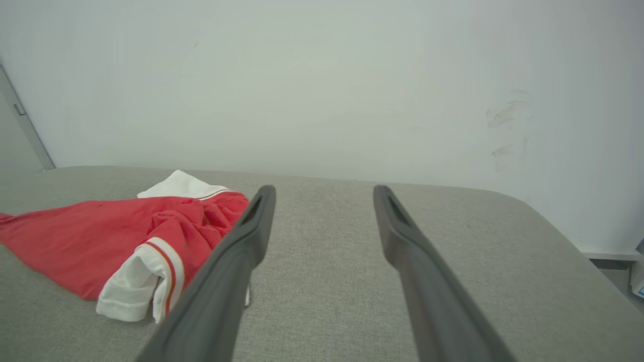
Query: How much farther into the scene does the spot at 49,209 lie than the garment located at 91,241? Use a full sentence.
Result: The distance from the camera to the spot at 49,209 exceeds that to the garment located at 91,241 by 5.8 centimeters.
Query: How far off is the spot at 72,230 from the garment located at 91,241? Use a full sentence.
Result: The spot at 72,230 lies at a distance from the garment located at 91,241 of about 4.4 centimeters.
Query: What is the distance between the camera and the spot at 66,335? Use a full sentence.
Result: The spot at 66,335 appears at a camera distance of 21.6 centimeters.
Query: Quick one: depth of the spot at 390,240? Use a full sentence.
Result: The camera sees the spot at 390,240 at a depth of 8.3 centimeters.
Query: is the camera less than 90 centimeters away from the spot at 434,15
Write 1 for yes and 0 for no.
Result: 1
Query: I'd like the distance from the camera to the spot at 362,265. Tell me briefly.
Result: The spot at 362,265 sits 29.1 centimeters from the camera.
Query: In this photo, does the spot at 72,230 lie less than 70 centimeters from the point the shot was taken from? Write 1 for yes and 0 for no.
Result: 1
